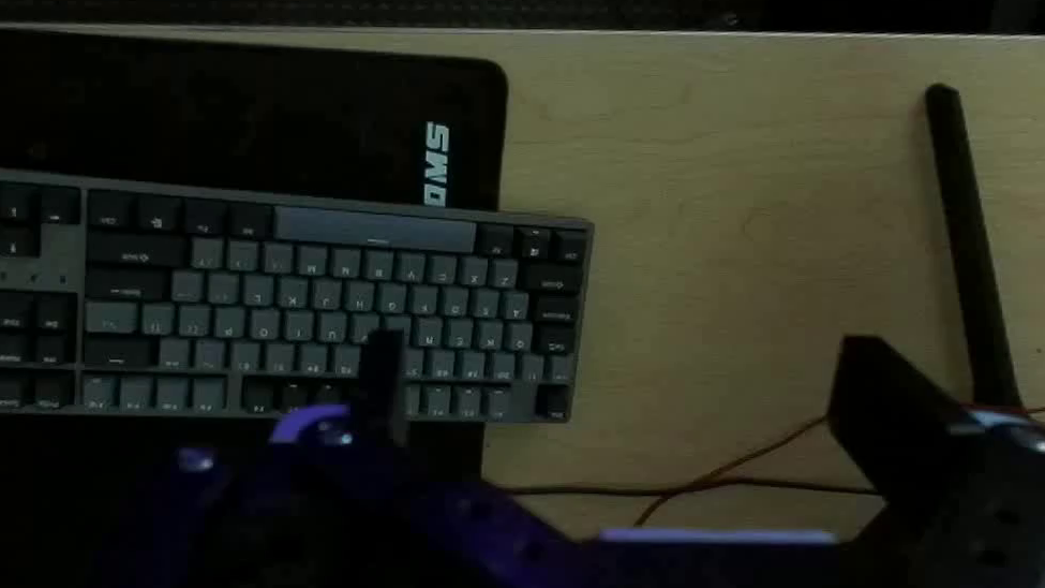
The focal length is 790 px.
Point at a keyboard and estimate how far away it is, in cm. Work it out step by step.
Location: (158, 300)
Edge pixels: (263, 417), (270, 194)
Size in the image = √((270 − 263)² + (417 − 194)²) = 223 px
True size ≈ 12.8 cm
Distance from the camera = focal length × true size / size in the image = 790 × 12.8 / 223 = 45.3 cm
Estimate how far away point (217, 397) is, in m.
0.446
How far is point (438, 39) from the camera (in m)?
0.461
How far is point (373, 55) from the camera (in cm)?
45.2
